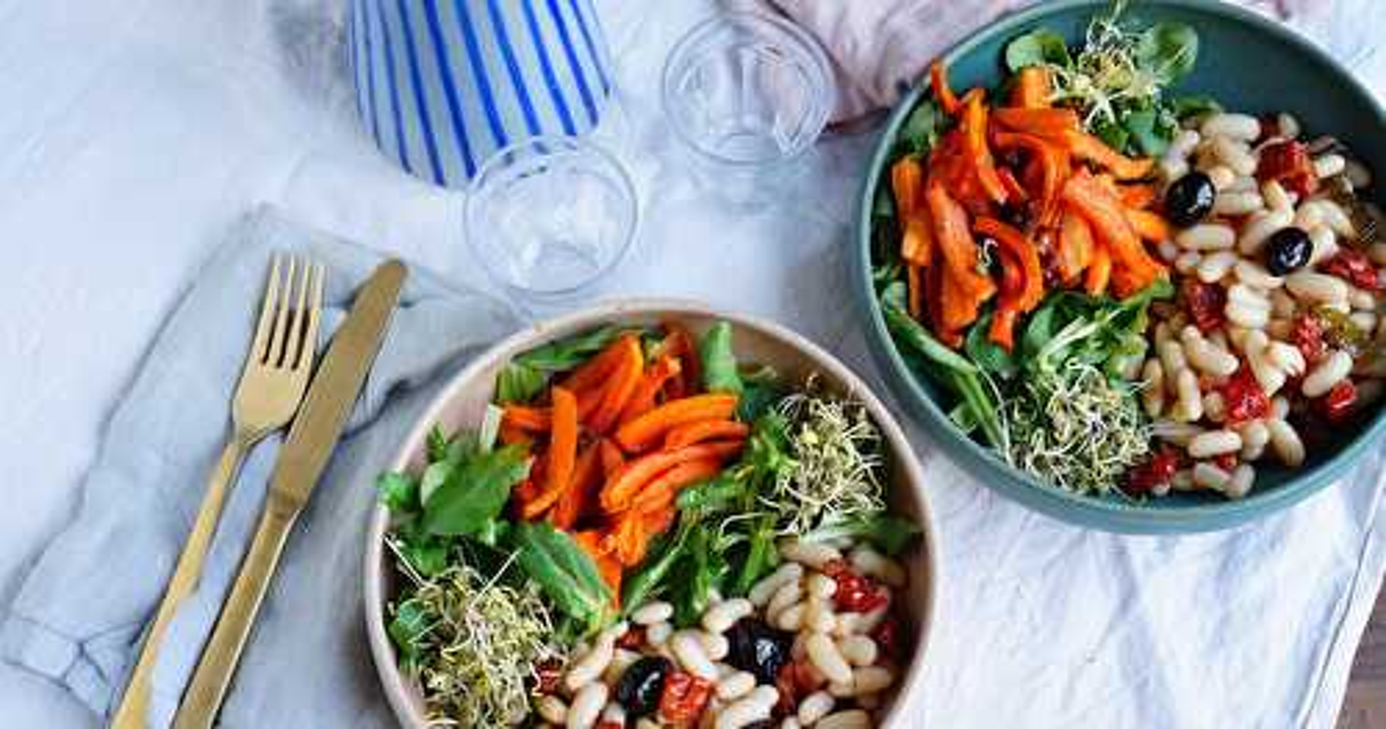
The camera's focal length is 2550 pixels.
The true length of the orange carrot slice near (674, 417), not its pixel size, is 2 inches.
Side to side, the width of the clear drinking glass near (747, 101) is about 3 inches.
The distance separating the orange carrot slice near (674, 417) and the clear drinking glass near (747, 101) is roughly 7 inches.
The object referred to as the roasted carrot stick near (652, 469) is roughly 2 inches long.
The picture puts the orange carrot slice near (674, 417) at a depth of 36 inches.
